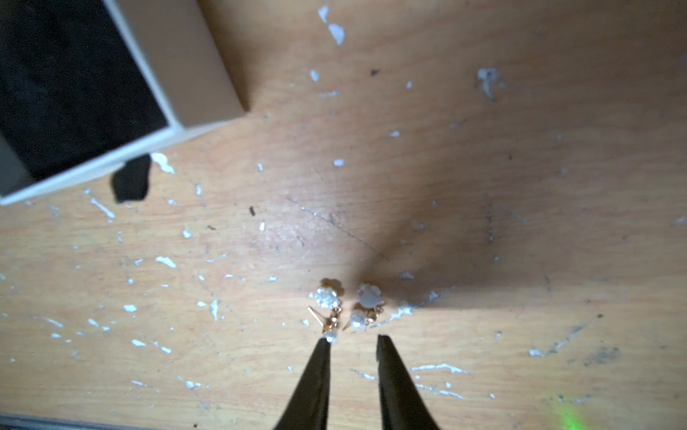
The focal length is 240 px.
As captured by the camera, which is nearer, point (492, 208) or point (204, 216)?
point (492, 208)

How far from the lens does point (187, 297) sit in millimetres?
127

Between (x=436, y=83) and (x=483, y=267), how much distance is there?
6.5cm

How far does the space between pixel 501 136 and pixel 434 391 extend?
0.121 m

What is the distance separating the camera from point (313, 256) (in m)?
0.103

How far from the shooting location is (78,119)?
0.064 meters

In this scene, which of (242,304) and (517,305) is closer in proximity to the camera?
(517,305)

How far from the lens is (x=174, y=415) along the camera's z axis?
18.3cm

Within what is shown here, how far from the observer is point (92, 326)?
0.151 metres

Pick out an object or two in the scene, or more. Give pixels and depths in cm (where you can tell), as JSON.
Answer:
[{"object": "earrings", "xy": [327, 297], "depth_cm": 10.8}, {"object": "tray", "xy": [156, 55]}]

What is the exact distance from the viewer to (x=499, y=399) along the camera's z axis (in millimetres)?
121

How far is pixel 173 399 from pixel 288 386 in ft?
0.322

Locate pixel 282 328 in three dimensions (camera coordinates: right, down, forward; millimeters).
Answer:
(-33, 56, 125)

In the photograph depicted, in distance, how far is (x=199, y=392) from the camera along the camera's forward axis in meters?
0.164

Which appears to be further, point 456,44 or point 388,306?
point 388,306

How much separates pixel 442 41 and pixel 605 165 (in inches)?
2.40

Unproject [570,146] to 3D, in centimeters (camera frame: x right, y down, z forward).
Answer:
(6.8, -1.9, 7.2)

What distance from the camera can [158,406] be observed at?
181mm
